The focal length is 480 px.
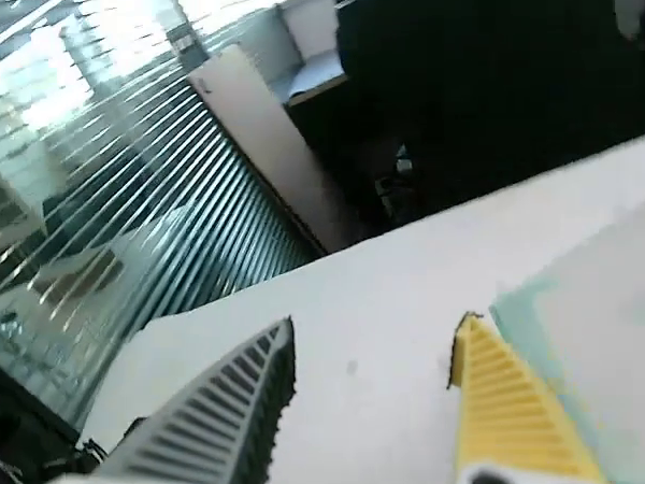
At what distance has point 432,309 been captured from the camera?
0.431 m

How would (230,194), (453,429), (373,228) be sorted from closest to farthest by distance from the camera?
(453,429) → (230,194) → (373,228)

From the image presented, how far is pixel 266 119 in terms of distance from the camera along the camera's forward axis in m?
1.180

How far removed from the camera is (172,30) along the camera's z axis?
103.5 cm

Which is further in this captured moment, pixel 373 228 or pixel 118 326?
pixel 373 228

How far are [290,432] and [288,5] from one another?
162.8 cm

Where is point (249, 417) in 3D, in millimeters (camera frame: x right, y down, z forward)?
(-13, 33, 91)

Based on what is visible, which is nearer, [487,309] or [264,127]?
[487,309]

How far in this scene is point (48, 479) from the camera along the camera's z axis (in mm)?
343

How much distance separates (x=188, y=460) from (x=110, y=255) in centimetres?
69.6

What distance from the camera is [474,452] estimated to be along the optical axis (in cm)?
8.5

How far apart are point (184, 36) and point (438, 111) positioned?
63.9cm

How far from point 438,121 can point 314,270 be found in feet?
1.066

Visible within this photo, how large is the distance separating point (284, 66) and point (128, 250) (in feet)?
3.319

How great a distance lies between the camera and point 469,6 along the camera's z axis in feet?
2.054

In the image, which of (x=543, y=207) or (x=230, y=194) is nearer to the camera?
(x=543, y=207)

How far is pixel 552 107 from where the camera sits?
70.6 centimetres

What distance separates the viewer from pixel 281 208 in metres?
1.129

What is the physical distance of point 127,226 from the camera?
29.81 inches

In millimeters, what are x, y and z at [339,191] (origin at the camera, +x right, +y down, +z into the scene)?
(48, -143, 1390)

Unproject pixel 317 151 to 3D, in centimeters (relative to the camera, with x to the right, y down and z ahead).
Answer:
(-1.4, -26.2, 140.0)

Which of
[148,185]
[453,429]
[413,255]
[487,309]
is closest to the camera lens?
[453,429]

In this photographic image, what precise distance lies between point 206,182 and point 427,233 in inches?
22.02
